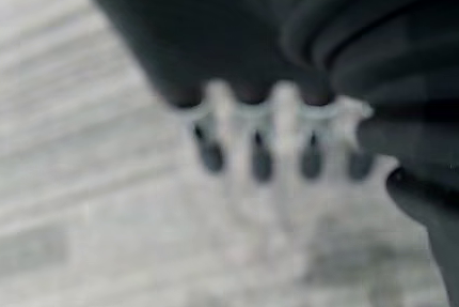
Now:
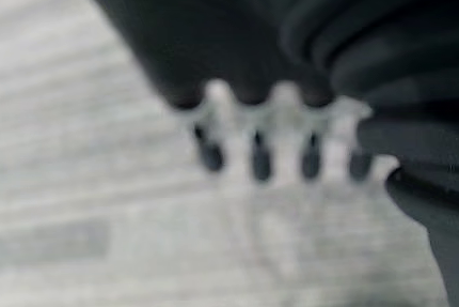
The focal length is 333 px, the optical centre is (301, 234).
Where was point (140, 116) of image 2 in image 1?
[77, 109]
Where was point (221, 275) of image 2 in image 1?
[191, 262]
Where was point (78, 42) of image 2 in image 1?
out of view
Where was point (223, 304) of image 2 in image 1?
[197, 290]
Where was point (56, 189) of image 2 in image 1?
out of view
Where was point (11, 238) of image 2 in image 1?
out of view
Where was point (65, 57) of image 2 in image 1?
out of view
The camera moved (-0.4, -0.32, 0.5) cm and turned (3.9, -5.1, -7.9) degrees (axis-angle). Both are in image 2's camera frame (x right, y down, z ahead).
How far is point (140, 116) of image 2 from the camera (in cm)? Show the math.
In image 1: (77, 109)
Lens distortion: small
Without the rotation = (77, 109) rotated by (-3.9, 5.1, 7.9) degrees = (138, 115)
Parallax in x = 138 - 140 = -2 px, too small to triangulate
Depth by eye ≈ 33.0 cm
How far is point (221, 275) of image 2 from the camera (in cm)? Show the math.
In image 1: (191, 262)
Lens distortion: small
Without the rotation = (191, 262) rotated by (-3.9, 5.1, 7.9) degrees = (218, 271)
Parallax in y = 271 - 275 = -4 px, too small to triangulate
Depth by eye ≈ 27.9 cm
